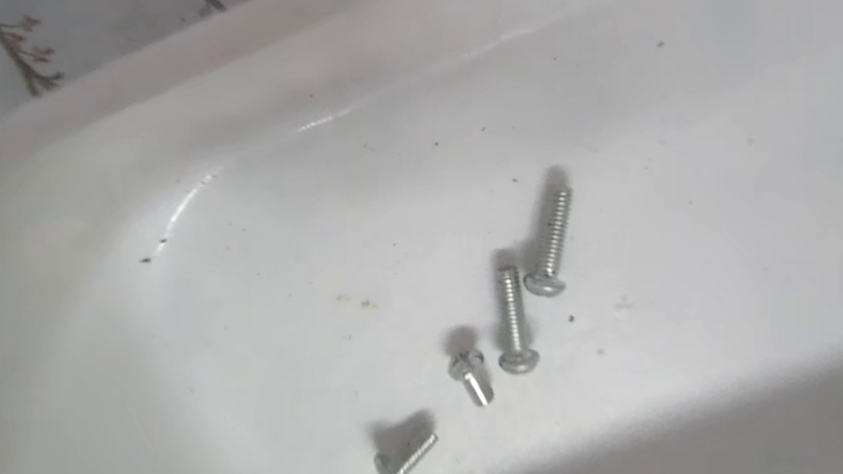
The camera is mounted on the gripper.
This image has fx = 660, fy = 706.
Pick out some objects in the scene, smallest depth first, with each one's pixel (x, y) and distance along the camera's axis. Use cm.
silver metal screw: [542, 280], 15.0 cm
silver metal screw: [517, 356], 15.5 cm
silver metal screw: [467, 367], 15.7 cm

